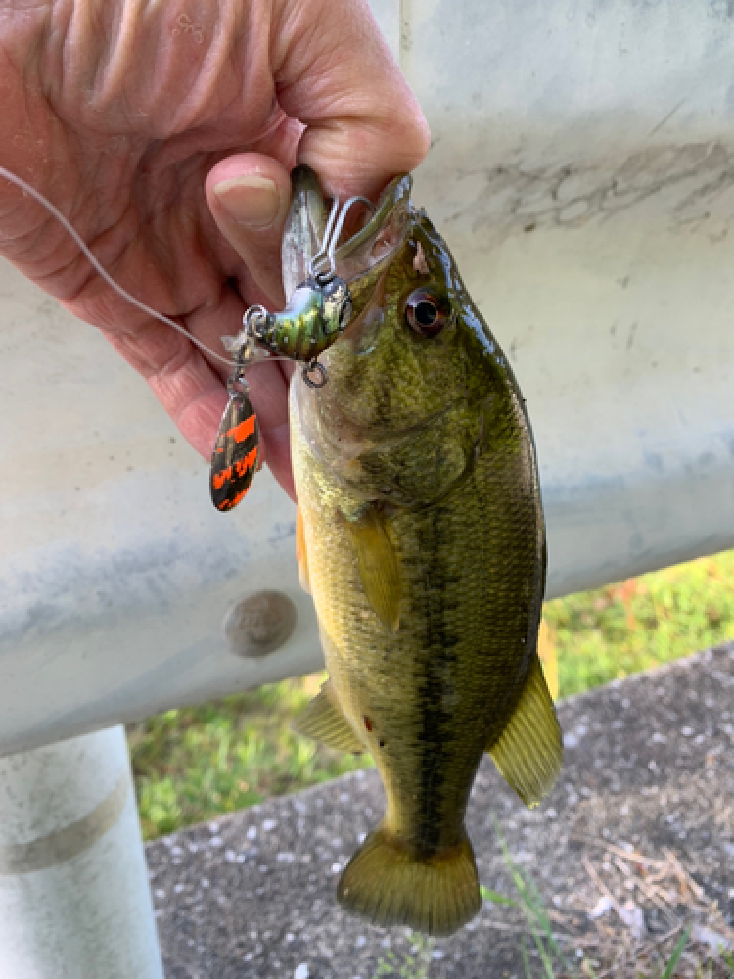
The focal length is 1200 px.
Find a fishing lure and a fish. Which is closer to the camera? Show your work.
Fishing lure: pixel (288, 343), depth ≈ 27.0 cm
Fish: pixel (419, 557), depth ≈ 33.8 cm
Depths: 27.0 < 33.8
Closer: fishing lure
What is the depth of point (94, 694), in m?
0.37
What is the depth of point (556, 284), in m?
0.41
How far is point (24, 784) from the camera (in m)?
0.40
